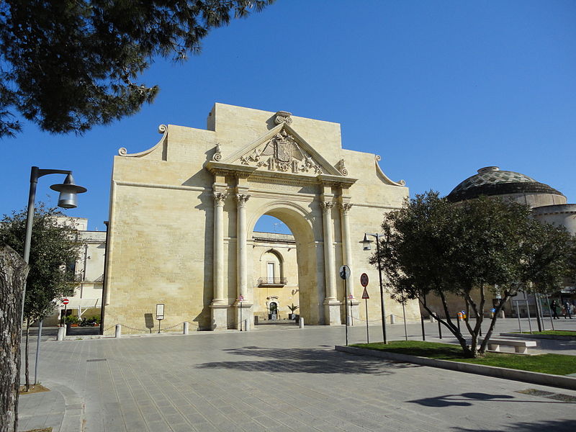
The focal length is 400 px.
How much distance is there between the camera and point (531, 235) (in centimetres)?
1012

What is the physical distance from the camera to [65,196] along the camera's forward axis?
6.55 m

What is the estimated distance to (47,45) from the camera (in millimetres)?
7582

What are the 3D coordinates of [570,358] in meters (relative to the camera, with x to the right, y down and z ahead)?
(6.45, 3.25, 9.22)

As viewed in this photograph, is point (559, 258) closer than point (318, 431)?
No

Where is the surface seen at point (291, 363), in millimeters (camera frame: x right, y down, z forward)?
(81, 3668, 10055)

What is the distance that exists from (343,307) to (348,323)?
46.5 inches

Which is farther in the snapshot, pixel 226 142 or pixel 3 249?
pixel 226 142

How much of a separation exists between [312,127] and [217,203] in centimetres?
942

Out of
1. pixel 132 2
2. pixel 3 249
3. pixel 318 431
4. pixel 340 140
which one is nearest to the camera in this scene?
pixel 3 249

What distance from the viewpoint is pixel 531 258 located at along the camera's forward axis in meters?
10.5

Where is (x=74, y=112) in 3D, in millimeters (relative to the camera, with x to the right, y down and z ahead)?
(-4397, -2128, 8312)

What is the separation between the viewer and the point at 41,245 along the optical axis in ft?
26.7

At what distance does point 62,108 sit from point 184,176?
53.4 feet

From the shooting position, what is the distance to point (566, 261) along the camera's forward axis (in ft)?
47.2

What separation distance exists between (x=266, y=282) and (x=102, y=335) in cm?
2246

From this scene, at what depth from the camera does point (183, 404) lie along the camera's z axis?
6.14 metres

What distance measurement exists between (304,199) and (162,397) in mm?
21158

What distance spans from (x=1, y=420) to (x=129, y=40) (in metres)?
6.78

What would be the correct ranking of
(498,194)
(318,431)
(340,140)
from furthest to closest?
(498,194), (340,140), (318,431)

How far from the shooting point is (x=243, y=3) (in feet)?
24.7

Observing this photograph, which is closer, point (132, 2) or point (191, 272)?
point (132, 2)

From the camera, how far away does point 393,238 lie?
37.8 ft
